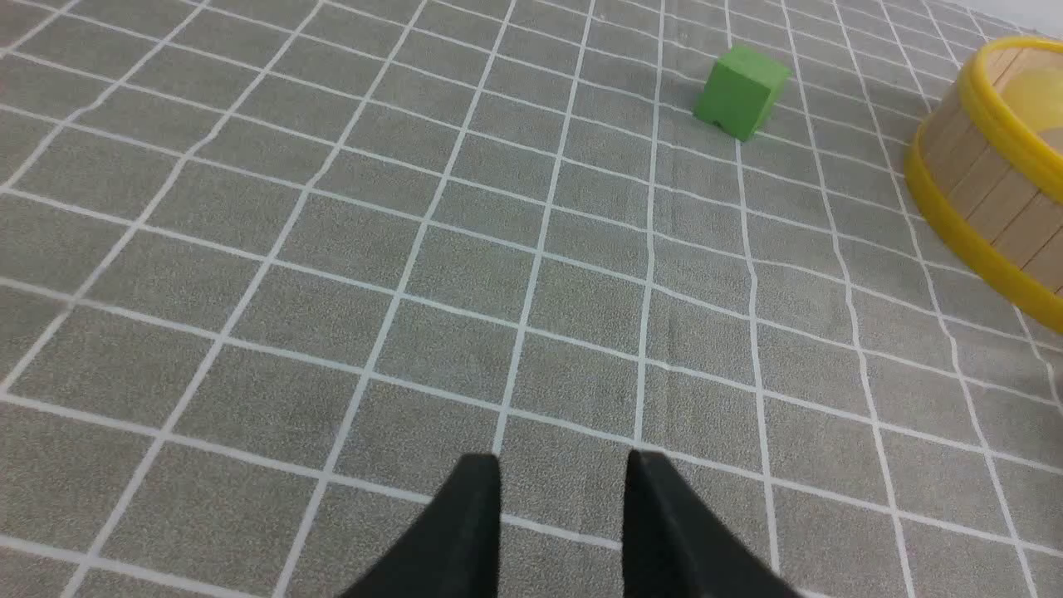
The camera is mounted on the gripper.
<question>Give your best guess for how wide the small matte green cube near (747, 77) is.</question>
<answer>The small matte green cube near (747, 77): about 1.5 in.</answer>
